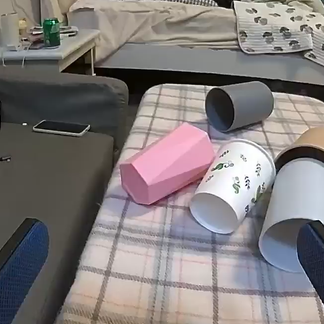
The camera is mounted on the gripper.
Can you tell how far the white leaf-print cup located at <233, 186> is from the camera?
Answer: approx. 27.7 centimetres
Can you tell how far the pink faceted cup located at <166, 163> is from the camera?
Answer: approx. 31.6 centimetres
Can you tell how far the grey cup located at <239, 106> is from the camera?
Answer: approx. 44.1 centimetres
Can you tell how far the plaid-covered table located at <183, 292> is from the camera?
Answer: approx. 24.0 centimetres
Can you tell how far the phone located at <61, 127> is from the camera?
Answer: approx. 86.4 centimetres
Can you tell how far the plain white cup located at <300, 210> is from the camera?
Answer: approx. 22.8 centimetres
